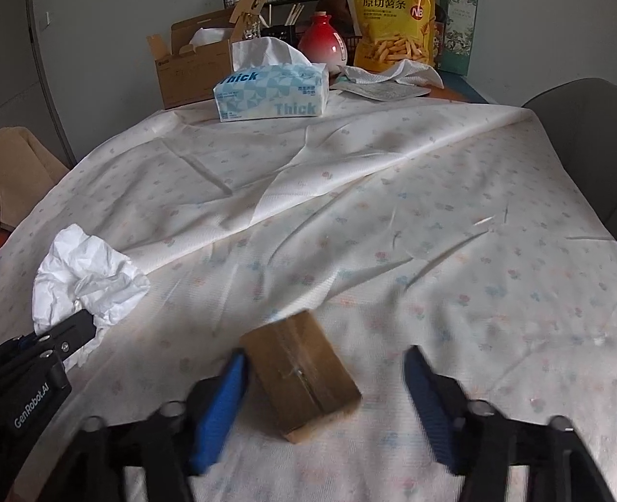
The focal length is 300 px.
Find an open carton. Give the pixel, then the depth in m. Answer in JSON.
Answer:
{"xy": [189, 72], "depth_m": 0.450}

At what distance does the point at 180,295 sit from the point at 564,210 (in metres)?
0.334

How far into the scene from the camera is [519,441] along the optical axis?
5.5 centimetres

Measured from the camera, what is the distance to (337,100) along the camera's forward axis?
40.2 centimetres

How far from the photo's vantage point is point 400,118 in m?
0.295

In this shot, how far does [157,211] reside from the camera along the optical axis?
0.230m

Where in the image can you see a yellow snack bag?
(393, 18)

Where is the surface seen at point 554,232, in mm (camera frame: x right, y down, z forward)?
(203, -20, 185)

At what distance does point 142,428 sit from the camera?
65 mm

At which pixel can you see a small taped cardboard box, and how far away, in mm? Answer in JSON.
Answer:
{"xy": [301, 378], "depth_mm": 102}

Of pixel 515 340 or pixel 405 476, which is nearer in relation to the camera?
pixel 405 476

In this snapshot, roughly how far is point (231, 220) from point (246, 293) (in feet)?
0.201

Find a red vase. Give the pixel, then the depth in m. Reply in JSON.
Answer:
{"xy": [323, 43], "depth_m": 0.485}

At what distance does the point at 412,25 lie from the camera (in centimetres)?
50.4

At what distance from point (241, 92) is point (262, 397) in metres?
0.343

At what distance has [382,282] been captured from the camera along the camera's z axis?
16.4 centimetres

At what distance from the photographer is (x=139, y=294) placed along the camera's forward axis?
15.7 centimetres

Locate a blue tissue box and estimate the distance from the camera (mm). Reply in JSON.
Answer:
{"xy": [272, 91], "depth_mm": 327}

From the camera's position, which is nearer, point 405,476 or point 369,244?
point 405,476

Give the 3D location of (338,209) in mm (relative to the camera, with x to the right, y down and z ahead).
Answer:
(21, -30, 214)

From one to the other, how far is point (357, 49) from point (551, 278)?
2.240 ft

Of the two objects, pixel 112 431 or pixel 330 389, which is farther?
pixel 330 389
